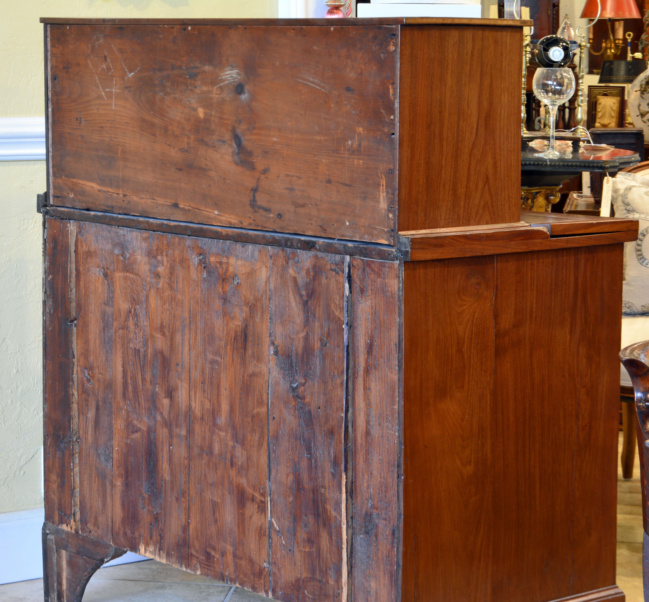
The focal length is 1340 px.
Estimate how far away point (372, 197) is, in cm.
258.5
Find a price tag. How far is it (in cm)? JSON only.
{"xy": [606, 197], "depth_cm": 406.7}
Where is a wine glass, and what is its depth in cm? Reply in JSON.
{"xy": [553, 96], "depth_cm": 359.2}
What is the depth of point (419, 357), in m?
2.588
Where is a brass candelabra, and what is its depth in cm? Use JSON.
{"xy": [579, 92], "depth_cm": 405.2}
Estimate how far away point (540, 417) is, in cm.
271.8
